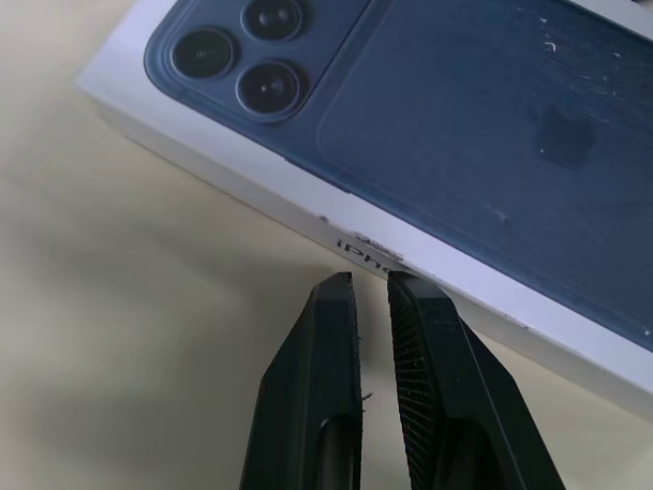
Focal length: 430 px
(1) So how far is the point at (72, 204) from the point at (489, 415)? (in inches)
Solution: Around 4.5 inches
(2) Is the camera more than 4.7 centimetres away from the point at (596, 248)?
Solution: Yep
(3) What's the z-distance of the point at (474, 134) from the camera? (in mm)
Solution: Around 100 millimetres
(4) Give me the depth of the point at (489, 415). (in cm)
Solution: Around 5.9 centimetres
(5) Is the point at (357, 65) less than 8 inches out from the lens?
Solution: Yep
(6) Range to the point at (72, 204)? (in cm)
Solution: Around 11.5 centimetres
